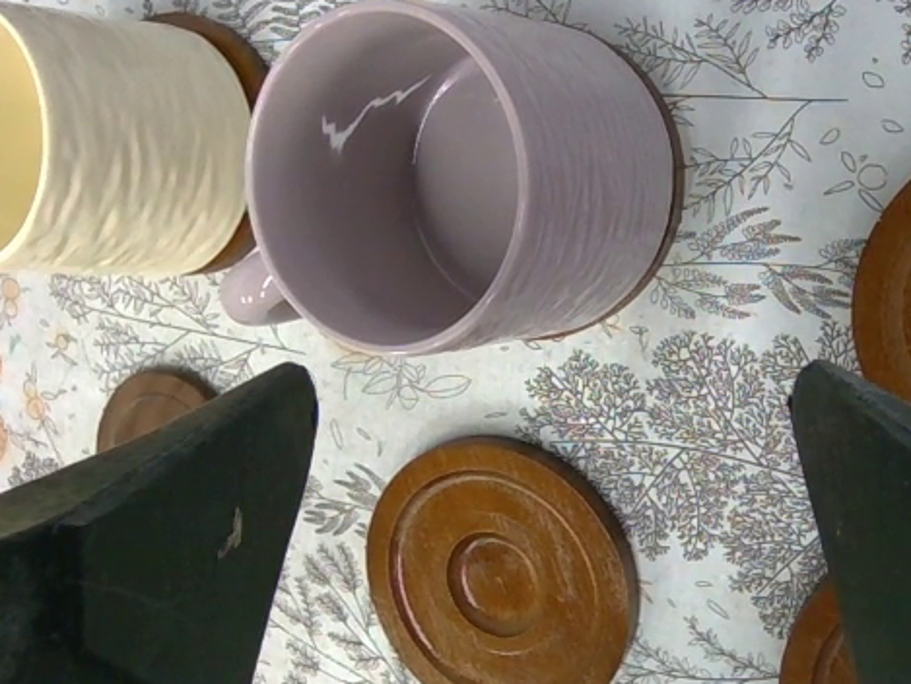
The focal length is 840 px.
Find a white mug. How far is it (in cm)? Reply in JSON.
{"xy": [67, 125], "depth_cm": 26.1}
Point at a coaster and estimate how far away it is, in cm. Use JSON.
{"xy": [500, 566], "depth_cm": 31.6}
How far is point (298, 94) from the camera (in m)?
0.234
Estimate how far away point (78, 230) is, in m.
0.277
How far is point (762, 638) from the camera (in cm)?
28.4
